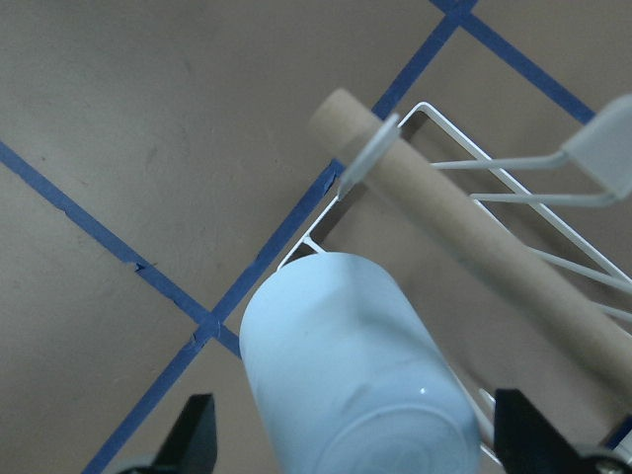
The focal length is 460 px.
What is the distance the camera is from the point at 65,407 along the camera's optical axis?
289mm

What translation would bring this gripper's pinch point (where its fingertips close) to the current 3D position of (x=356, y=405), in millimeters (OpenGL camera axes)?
(-2, 14, 41)

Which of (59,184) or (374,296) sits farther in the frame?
(59,184)

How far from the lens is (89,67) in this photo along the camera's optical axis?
28.1 cm

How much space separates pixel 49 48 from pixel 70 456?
10.07 inches

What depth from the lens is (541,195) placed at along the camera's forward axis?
0.272 meters

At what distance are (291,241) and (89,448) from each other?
184 millimetres

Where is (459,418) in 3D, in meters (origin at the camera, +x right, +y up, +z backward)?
(0.039, -0.050, -0.126)

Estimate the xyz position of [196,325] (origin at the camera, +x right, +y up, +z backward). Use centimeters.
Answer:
(-7.5, -5.5, -28.4)

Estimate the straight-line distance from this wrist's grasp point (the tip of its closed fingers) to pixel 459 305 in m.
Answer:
0.138

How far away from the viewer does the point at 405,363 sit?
0.126m

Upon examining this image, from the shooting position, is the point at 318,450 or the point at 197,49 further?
the point at 197,49

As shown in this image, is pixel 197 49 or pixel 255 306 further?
pixel 197 49

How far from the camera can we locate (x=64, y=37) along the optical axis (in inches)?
11.08

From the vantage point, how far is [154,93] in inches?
11.03

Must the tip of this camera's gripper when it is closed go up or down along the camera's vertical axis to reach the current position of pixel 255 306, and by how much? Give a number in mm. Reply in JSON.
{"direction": "up", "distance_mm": 30}

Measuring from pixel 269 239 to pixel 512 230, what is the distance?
146 millimetres

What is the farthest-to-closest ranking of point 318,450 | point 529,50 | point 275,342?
point 529,50 > point 275,342 > point 318,450

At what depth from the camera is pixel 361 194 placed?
27.6cm

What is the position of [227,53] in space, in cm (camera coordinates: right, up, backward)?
(-5.5, 11.1, -27.8)

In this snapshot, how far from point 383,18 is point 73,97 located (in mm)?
195

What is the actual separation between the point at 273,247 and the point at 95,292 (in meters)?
0.115

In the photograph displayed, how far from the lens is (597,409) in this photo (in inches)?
10.82

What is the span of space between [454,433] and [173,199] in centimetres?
21.5

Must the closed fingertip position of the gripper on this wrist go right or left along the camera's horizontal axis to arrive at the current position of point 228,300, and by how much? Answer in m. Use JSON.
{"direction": "left", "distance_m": 0.067}

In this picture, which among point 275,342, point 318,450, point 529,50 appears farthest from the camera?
point 529,50

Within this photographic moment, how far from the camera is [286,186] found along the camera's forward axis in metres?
0.278
